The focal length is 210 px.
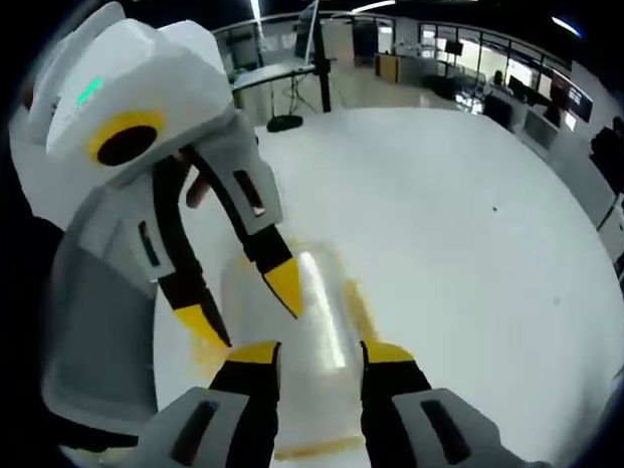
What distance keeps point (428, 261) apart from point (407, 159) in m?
0.246

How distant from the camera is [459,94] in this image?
2.894 m

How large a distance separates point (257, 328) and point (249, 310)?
25 millimetres

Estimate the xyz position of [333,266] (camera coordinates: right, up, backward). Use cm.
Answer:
(2.6, -4.0, -26.0)

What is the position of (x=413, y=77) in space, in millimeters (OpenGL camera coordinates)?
(2117, 3366, -3238)

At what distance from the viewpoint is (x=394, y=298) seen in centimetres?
22.4

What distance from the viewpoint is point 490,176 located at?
1.141 ft

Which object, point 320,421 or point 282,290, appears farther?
point 320,421

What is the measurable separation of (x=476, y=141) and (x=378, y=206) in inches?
19.08

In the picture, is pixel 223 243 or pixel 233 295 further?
pixel 223 243

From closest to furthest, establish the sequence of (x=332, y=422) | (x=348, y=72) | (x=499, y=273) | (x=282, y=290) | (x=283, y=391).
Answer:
(x=282, y=290) < (x=332, y=422) < (x=283, y=391) < (x=499, y=273) < (x=348, y=72)

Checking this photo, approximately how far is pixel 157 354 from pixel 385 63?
206.54 inches

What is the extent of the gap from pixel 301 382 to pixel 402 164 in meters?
0.403

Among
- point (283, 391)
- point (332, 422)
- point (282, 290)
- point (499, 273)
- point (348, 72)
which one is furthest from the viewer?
point (348, 72)

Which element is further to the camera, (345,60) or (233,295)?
(345,60)

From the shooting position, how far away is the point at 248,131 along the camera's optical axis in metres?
0.094

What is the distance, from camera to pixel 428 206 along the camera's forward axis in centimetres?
30.5

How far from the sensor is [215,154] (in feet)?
0.306

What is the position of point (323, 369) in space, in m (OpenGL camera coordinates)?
(0.010, -0.138, -0.186)

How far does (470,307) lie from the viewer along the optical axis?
19.8 cm

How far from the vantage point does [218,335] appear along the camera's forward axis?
119 mm

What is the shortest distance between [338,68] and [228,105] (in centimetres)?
633.2

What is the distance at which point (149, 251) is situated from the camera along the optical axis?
95mm
